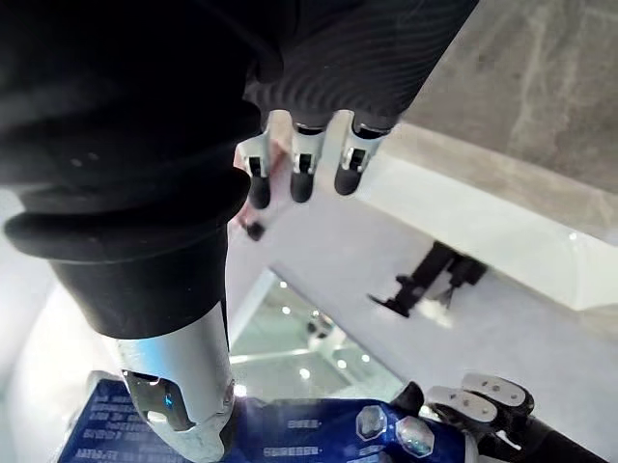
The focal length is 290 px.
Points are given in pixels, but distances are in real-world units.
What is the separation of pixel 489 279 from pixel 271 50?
0.67 metres

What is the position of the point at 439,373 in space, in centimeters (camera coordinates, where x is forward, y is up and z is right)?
(61.5, -28.2, 29.5)

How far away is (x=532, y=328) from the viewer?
1.782 ft

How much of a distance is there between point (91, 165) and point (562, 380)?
2.387ft

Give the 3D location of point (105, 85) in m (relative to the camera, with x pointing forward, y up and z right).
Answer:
(0.040, 0.022, -0.027)

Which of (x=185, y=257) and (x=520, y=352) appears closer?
(x=185, y=257)

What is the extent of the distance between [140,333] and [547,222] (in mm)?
562

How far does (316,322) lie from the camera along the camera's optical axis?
2.524 ft

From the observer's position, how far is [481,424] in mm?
163

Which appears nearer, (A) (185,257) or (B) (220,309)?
(A) (185,257)

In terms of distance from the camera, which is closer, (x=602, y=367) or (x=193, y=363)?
(x=193, y=363)

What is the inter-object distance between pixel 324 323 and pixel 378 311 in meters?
0.14

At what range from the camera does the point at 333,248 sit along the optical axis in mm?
794

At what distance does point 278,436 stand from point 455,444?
3.66 inches

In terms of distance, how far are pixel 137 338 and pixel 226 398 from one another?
0.119 ft

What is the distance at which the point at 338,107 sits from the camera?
8.9 centimetres

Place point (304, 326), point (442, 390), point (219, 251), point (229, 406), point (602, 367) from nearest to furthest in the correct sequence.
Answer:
point (219, 251) < point (229, 406) < point (442, 390) < point (602, 367) < point (304, 326)

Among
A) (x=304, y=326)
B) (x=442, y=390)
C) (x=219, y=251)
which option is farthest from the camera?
(x=304, y=326)

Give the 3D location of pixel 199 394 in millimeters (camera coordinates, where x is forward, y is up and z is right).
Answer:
(83, -44, -29)

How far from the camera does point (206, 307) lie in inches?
3.01

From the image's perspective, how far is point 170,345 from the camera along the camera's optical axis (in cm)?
7.5

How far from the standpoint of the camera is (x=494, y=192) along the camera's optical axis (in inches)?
17.15

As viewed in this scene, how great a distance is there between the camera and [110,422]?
0.15m
